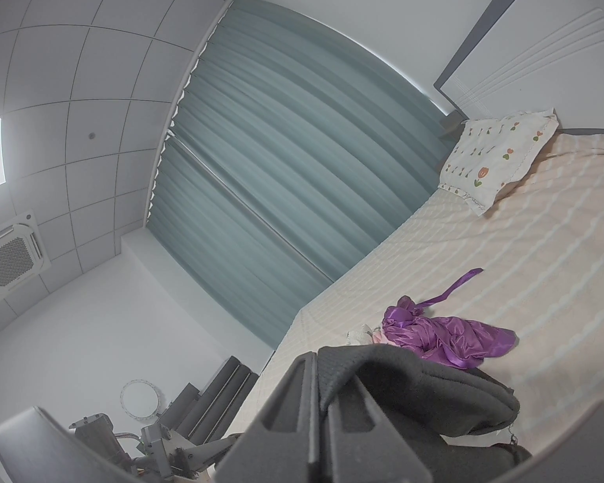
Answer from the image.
> What's the camera's distance to the surface at <432, 182> (feet)? Return JSON.
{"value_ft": 4.4}
> Need depth of the surface at <348, 70> from the camera. (Unit: feet) Return JSON.
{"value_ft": 4.1}
> What's the depth of the surface at <373, 221> in this frame (feet)? Return JSON.
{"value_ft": 5.4}
> I need to know if the surface at <353, 201> is closer than 9 ft to the camera. Return JSON.
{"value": true}
